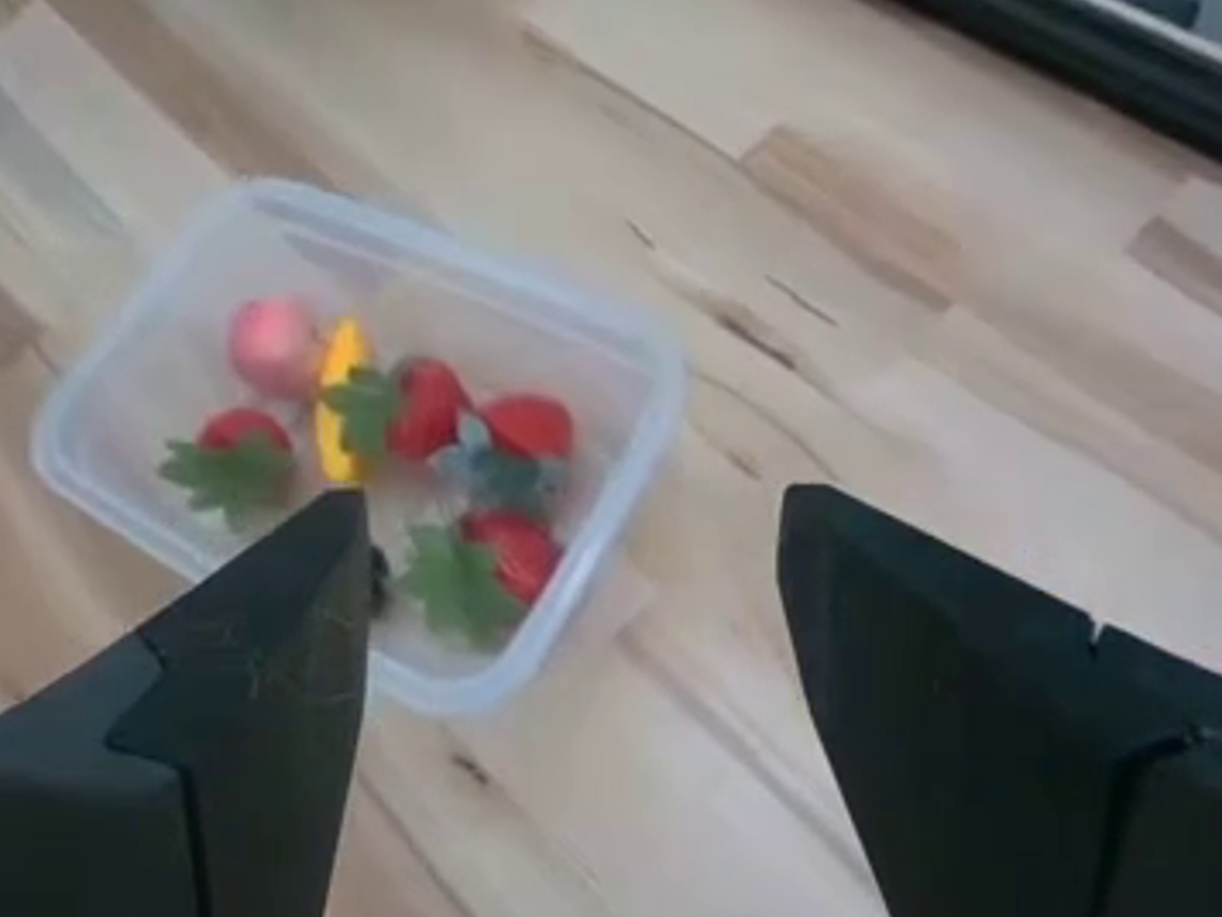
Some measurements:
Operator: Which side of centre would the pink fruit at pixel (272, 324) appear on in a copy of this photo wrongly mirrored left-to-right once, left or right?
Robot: right
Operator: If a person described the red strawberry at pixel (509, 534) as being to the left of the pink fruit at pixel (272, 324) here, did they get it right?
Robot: no
